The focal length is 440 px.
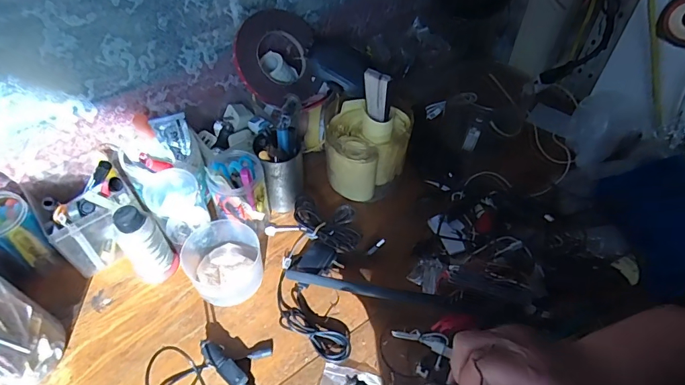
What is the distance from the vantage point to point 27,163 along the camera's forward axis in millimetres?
548

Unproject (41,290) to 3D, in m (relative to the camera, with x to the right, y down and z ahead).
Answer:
(-0.402, 0.131, 0.581)

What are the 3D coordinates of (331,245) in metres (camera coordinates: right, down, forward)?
(-0.015, 0.072, 0.598)

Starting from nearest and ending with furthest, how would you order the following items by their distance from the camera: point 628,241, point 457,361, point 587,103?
point 457,361
point 628,241
point 587,103

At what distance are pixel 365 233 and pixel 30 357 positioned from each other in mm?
425

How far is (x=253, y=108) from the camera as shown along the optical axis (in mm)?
668

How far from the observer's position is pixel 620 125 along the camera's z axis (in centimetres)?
66.4

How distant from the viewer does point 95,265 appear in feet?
1.927

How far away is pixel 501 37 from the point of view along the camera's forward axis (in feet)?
2.778

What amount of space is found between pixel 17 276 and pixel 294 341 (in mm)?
360

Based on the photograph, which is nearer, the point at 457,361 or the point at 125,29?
the point at 457,361

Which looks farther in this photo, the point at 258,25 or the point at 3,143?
the point at 258,25

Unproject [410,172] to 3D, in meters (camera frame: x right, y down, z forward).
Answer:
(0.110, -0.032, 0.703)

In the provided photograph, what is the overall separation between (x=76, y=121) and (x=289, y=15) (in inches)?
13.19

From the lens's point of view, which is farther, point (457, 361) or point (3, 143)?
point (3, 143)

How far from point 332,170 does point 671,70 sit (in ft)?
1.726

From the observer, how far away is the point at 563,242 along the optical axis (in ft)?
2.022

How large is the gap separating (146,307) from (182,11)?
387 mm

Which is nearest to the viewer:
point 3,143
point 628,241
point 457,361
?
point 457,361

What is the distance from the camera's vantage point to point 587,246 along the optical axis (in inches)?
23.95

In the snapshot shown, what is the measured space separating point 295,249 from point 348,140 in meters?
0.174

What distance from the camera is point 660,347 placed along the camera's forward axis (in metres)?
0.290

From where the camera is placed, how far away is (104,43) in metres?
0.524
